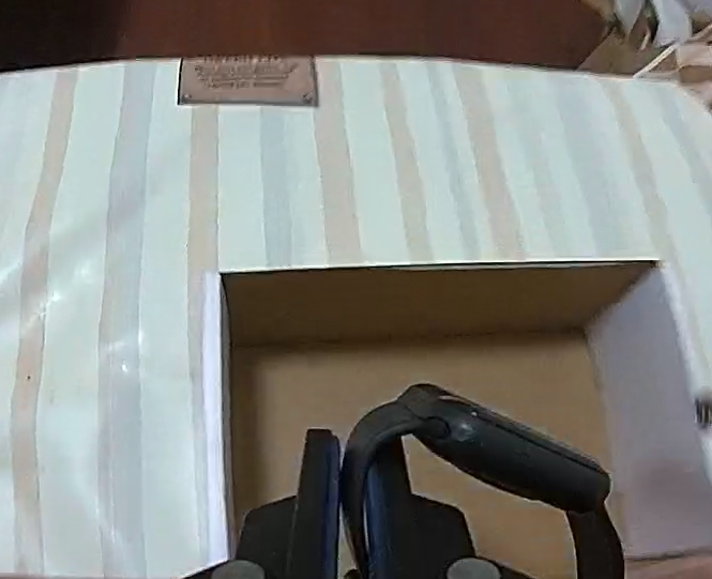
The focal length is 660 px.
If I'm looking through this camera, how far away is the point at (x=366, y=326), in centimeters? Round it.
roughly 27 centimeters

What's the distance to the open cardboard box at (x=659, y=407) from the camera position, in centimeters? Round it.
roughly 24 centimeters

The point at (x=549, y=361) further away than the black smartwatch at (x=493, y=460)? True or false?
true

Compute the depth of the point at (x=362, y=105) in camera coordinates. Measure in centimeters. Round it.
roughly 34 centimeters

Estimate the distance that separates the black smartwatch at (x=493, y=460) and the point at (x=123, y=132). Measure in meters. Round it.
roughly 0.27 meters

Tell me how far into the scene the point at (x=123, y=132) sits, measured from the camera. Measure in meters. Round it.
roughly 0.31 meters

